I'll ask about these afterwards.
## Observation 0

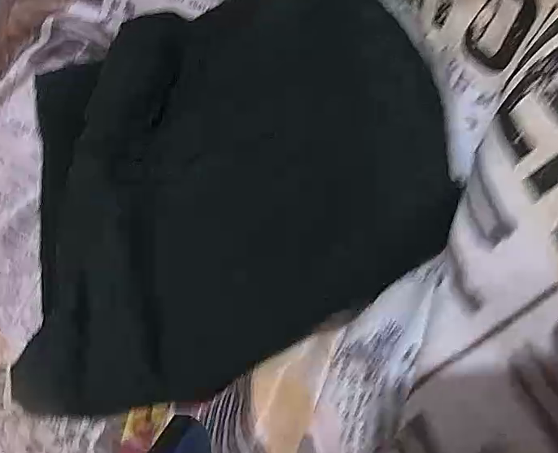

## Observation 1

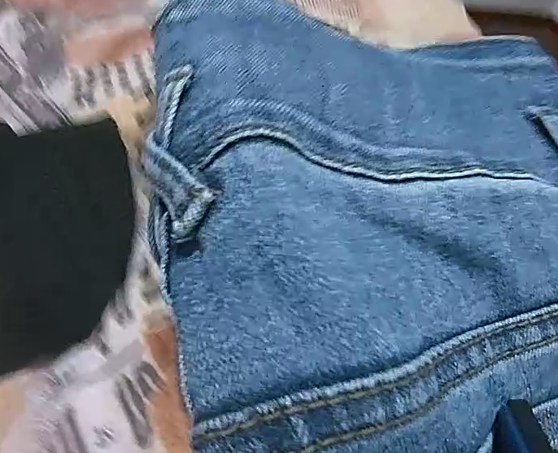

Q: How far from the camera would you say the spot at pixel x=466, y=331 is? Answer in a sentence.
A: Seen from the camera, the spot at pixel x=466, y=331 lies at a depth of 104 mm.
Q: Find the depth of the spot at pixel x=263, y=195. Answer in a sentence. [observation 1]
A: The spot at pixel x=263, y=195 lies at roughly 105 mm from the camera.
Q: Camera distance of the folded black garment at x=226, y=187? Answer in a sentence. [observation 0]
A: The depth of the folded black garment at x=226, y=187 is 254 mm.
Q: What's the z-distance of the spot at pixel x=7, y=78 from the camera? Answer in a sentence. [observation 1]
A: The spot at pixel x=7, y=78 has a depth from the camera of 455 mm.
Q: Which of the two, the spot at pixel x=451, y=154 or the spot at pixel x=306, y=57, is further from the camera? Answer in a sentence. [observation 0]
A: Depth comparison of the spot at pixel x=451, y=154 and the spot at pixel x=306, y=57: the farther is the spot at pixel x=306, y=57.
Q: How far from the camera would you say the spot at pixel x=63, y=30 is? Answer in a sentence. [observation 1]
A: The z-distance from the camera to the spot at pixel x=63, y=30 is 484 mm.
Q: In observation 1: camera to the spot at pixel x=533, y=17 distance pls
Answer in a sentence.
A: Along the camera's viewing axis, the spot at pixel x=533, y=17 is 1981 mm out.
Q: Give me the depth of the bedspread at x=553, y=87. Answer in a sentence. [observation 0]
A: The bedspread at x=553, y=87 is at a depth of 130 mm.
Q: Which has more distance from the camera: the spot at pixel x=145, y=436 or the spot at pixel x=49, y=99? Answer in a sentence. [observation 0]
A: Of the spot at pixel x=49, y=99 and the spot at pixel x=145, y=436, the more distant from the viewpoint is the spot at pixel x=49, y=99.
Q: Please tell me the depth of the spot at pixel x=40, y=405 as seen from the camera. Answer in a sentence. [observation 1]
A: The spot at pixel x=40, y=405 appears at a camera distance of 277 mm.
